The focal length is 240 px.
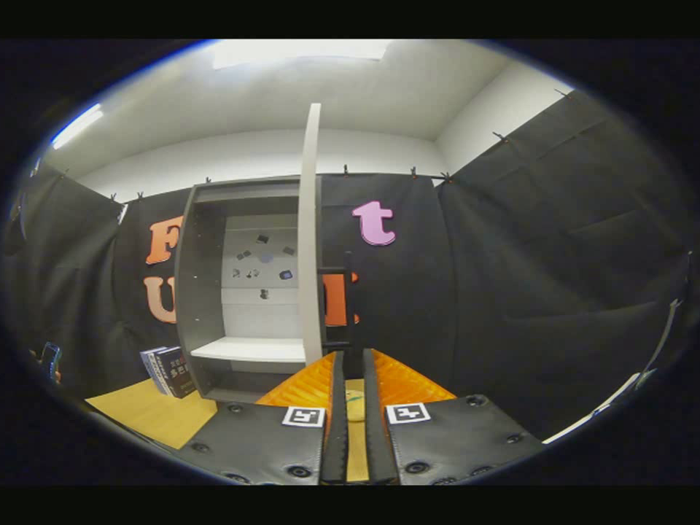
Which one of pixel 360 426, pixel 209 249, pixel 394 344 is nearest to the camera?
pixel 360 426

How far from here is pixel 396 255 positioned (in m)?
1.167

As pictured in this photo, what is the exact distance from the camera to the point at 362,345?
104.7cm

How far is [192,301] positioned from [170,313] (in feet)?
1.791

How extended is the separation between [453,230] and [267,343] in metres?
1.101

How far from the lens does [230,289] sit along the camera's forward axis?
86.2 cm

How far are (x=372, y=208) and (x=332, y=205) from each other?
0.684 feet

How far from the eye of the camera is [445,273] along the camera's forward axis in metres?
1.159

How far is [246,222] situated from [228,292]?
1.104 feet

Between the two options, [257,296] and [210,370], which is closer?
[210,370]

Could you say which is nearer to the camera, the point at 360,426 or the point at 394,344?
the point at 360,426

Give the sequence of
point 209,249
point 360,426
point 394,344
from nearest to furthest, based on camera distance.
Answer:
point 360,426, point 209,249, point 394,344

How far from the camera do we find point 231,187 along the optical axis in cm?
62.9

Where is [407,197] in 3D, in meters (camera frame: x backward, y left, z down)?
(-1.268, -0.319, -0.416)

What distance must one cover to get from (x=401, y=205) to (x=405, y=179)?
22.2 cm

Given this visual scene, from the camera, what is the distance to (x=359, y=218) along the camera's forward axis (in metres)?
1.193

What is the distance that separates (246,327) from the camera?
33.14 inches

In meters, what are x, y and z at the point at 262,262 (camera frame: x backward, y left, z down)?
(-0.905, 0.349, -0.004)

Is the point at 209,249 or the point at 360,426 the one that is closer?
the point at 360,426

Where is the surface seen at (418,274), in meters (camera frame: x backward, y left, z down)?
(-1.150, -0.338, 0.067)

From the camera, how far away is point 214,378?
64.6 cm

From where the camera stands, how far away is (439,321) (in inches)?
43.13

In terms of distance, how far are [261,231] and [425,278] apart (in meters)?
0.805
